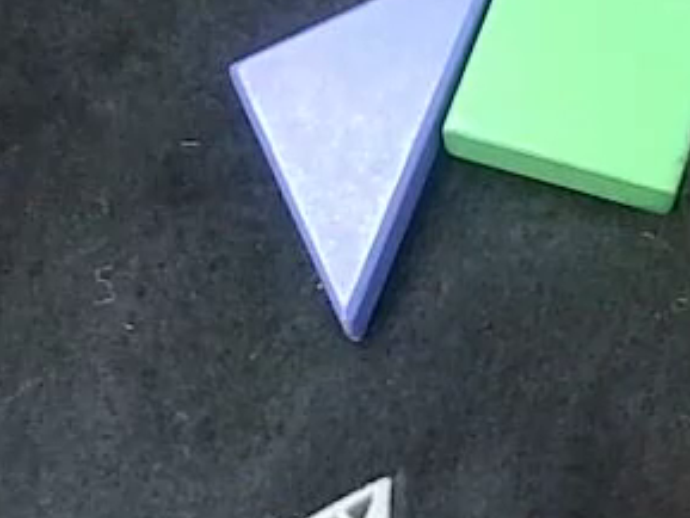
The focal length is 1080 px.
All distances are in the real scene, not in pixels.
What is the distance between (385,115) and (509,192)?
2.3 cm

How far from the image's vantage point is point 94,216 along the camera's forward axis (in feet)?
0.601

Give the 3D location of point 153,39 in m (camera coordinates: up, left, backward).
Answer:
(0.036, 0.031, -0.189)

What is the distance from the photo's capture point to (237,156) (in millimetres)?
181

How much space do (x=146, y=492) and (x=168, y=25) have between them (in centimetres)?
7.7

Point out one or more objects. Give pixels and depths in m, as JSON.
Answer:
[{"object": "green square", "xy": [588, 70], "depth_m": 0.167}]

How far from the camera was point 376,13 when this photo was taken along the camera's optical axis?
0.585 feet

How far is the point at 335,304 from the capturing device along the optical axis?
0.167 m

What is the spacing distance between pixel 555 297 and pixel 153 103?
0.074 meters

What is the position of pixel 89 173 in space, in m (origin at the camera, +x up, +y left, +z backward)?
(0.014, 0.041, -0.185)

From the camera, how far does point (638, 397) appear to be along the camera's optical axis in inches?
6.34

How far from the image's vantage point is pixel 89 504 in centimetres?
17.1

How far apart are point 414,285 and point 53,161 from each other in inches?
2.50

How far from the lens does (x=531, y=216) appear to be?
6.72 inches

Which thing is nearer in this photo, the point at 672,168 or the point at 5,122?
the point at 672,168

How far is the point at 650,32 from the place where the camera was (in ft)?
0.548
